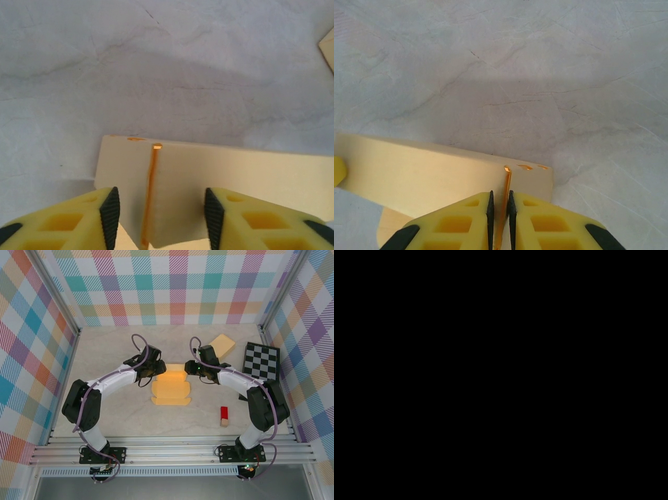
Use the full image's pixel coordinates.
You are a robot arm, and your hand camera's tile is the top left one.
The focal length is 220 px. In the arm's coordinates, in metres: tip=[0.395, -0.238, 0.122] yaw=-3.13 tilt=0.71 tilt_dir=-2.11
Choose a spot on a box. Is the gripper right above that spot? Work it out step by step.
Box: pixel (236, 174)
Where the gripper would land: (161, 199)
Error right in the picture ≈ 0.040 m
Error up in the picture ≈ 0.009 m
Picture right, in the arm's axes = (cos(yaw), sin(yaw)) = (cos(-3.13), sin(-3.13)) = (-1.000, -0.012)
Picture up, in the arm's axes = (-sin(yaw), cos(yaw)) = (0.012, -1.000)
Move = error right · picture right + error up · picture up = 0.040 · (-1.000, -0.012) + 0.009 · (0.012, -1.000) = (-0.040, -0.009) m
Goal = tip + move = (0.395, -0.238) + (-0.040, -0.009) = (0.355, -0.247) m
Length of the move = √((-0.040)² + (-0.009)²) = 0.041 m
Lined up (within 0.02 m)? 0.041 ≥ 0.02, so no
